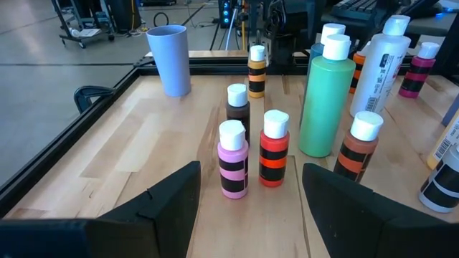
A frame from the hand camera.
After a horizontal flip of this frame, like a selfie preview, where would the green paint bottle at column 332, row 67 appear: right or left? left
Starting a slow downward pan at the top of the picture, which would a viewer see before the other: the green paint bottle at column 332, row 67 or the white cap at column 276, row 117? the green paint bottle
